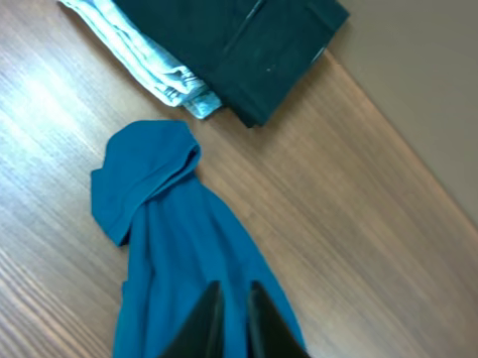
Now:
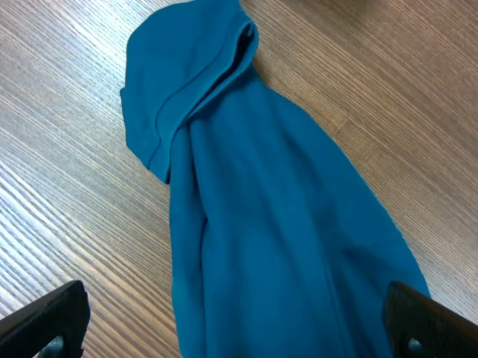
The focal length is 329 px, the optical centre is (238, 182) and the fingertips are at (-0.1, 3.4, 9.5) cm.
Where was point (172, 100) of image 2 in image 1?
[139, 185]
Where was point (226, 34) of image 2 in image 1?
[180, 148]
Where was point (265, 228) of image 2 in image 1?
[194, 283]
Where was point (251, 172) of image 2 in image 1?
[187, 242]
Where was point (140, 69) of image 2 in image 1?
[117, 160]
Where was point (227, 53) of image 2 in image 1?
[179, 160]
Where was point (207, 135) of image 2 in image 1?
[159, 212]
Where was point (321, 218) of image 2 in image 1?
[232, 279]
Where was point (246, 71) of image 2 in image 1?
[189, 172]
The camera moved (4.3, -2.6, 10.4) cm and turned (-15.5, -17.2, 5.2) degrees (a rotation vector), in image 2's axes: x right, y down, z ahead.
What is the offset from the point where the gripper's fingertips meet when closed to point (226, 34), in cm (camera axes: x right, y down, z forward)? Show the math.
Same point in image 1: (180, 148)
Lens distortion: small
Corrected for the turn = (180, 148) rotated by (15.5, 17.2, -5.2) degrees = (272, 55)
Parallax in x = 272 - 226 = 46 px
Pixels from centre = 272 - 238 = 34 px
Depth = (focal length * move right - pixels from centre * move ahead) / parallax = (329 * 4.3 - 34 * 10.4) / 46 = (1414.7 - 353.6) / 46 = 1061.1 / 46 = 23.1 cm
Right of the camera = (x - centre x) * depth / focal length = (226 - 238) * 23.1 / 329 = -0.8 cm
Down from the camera = (y - centre y) * depth / focal length = (34 - 182) * 23.1 / 329 = -10.4 cm
Offset = (right, down, depth) - fingertips = (-0.8, -10.4, 23.1) - (-0.1, 3.4, 9.5) = (-0.7, -13.8, 13.6) cm
Between the fingers? no
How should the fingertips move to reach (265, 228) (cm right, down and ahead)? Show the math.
Same point in image 1: (194, 283)
Lens distortion: small
Corrected for the turn = (194, 283) rotated by (15.5, 17.2, -5.2) degrees = (299, 190)
Parallax in y = 190 - 228 = -38 px
Pixels from centre = 190 - 182 = 8 px
Depth = (focal length * move down - pixels from centre * move ahead) / parallax = (329 * (-2.6) - 8 * 10.4) / (-38) = (-855.4 - 83.2) / (-38) = -938.6 / (-38) = 24.7 cm
Right of the camera = (x - centre x) * depth / focal length = (265 - 238) * 24.7 / 329 = 2.0 cm
Down from the camera = (y - centre y) * depth / focal length = (228 - 182) * 24.7 / 329 = 3.5 cm
Offset = (right, down, depth) - fingertips = (2.0, 3.5, 24.7) - (-0.1, 3.4, 9.5) = (2.1, 0.1, 15.2) cm
Between the fingers? no
